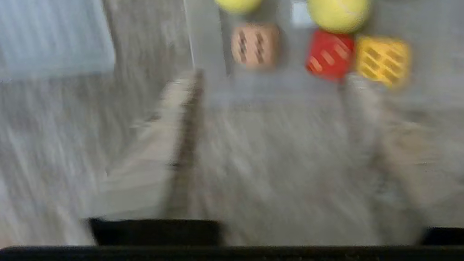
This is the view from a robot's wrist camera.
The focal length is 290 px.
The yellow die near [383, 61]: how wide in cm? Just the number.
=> 5.5
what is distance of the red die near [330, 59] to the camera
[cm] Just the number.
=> 32.7
